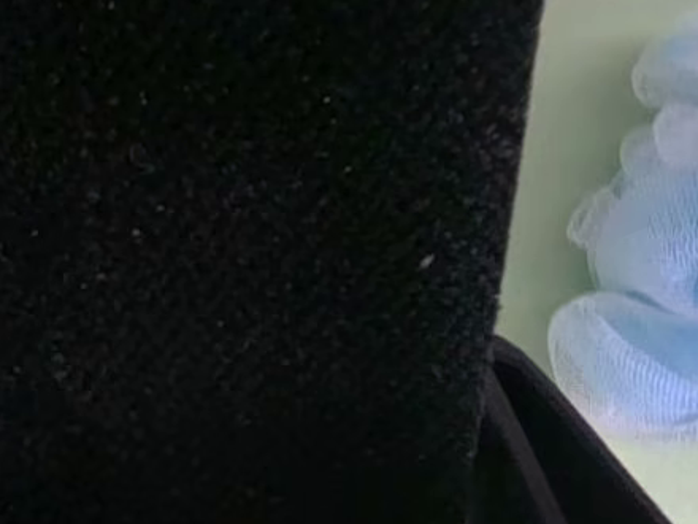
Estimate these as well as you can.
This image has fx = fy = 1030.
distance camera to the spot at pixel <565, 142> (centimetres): 32.9
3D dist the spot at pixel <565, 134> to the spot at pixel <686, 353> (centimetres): 8.3
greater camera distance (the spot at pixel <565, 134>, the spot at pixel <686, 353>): spot at pixel <565, 134>
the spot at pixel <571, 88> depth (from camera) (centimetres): 32.9
